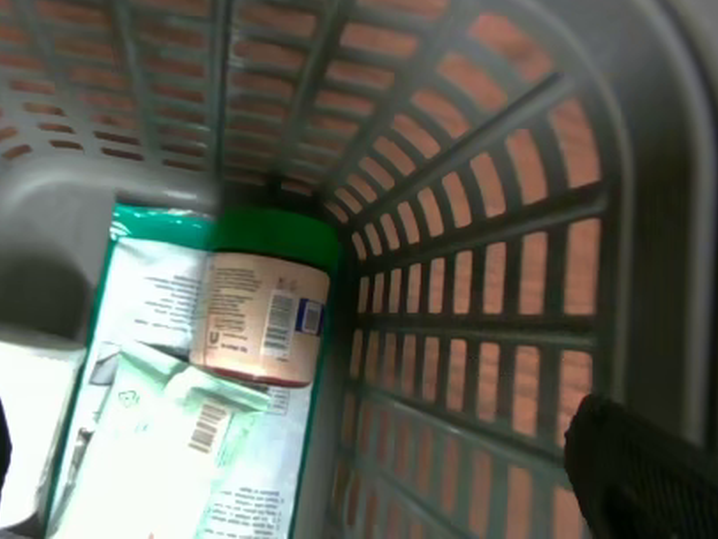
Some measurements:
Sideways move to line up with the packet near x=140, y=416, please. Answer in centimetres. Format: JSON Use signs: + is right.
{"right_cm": -8}
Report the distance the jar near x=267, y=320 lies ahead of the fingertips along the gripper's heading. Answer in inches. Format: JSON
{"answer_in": 6}
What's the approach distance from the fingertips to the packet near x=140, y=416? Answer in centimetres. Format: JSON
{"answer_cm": 16}
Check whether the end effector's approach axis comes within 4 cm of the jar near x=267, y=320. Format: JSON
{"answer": false}
